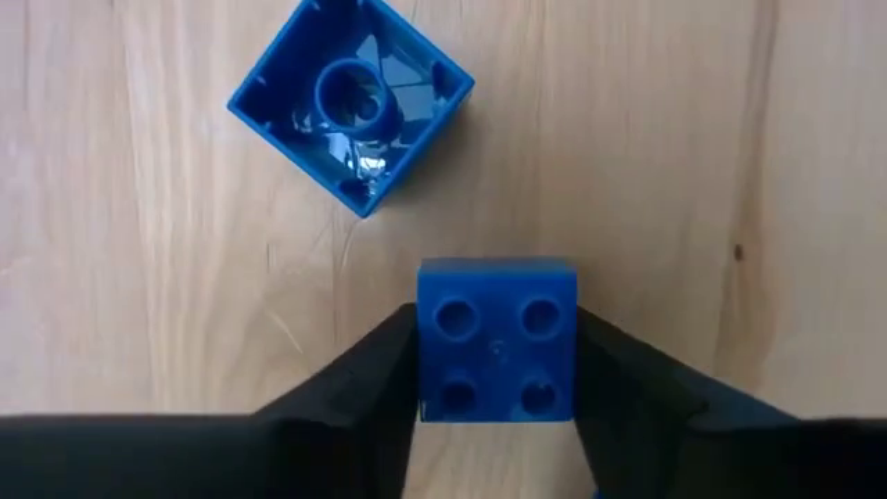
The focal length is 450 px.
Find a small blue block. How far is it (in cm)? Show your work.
Position in the image: (498, 340)
Edges: (419, 340), (574, 340)
Apparent size = 574 - 419 = 155 px
True size ≈ 3.1 cm
Depth = focal length × true size / apparent size = 450 × 3.1 / 155 = 9.0 cm
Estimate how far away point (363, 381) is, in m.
0.069
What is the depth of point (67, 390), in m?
0.112
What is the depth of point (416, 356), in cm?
9.2
